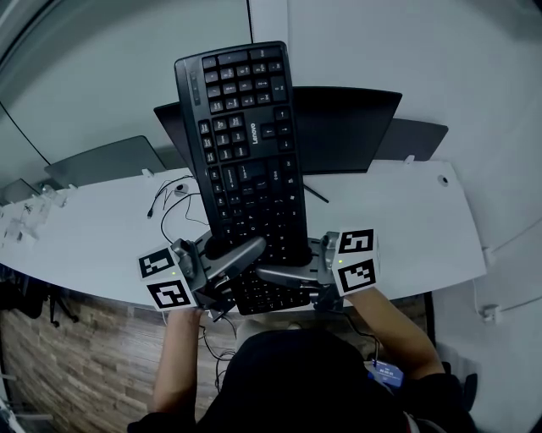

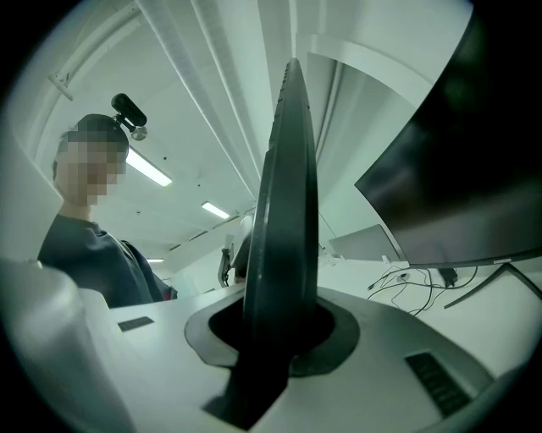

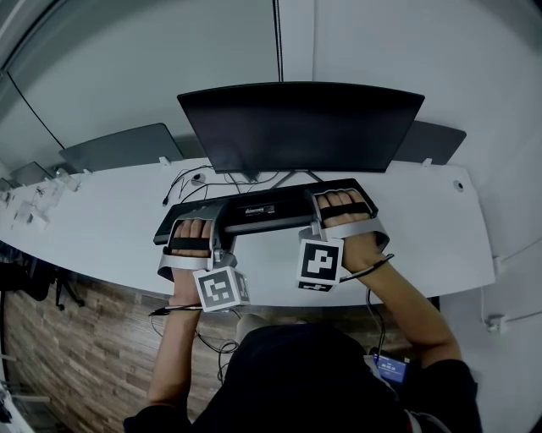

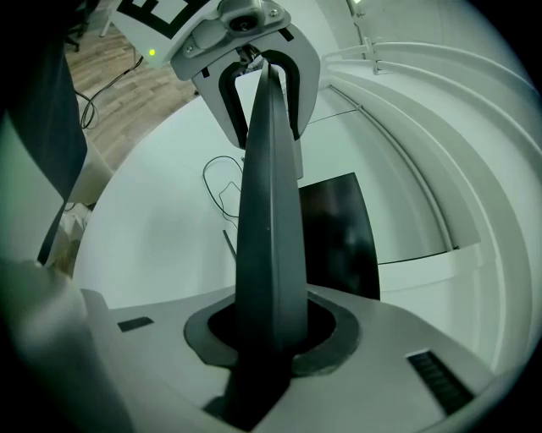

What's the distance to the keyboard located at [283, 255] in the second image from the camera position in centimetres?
6.1

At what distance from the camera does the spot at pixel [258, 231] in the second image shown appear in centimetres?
6.8

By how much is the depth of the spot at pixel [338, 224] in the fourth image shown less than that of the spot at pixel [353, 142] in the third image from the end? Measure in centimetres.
33.7

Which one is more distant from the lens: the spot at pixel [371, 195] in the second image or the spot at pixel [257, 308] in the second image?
spot at pixel [371, 195] in the second image

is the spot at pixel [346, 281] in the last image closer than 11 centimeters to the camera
no

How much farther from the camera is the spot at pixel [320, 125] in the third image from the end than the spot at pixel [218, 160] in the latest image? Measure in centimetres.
34.2

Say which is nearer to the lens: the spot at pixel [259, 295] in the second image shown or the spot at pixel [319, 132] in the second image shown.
spot at pixel [259, 295] in the second image shown

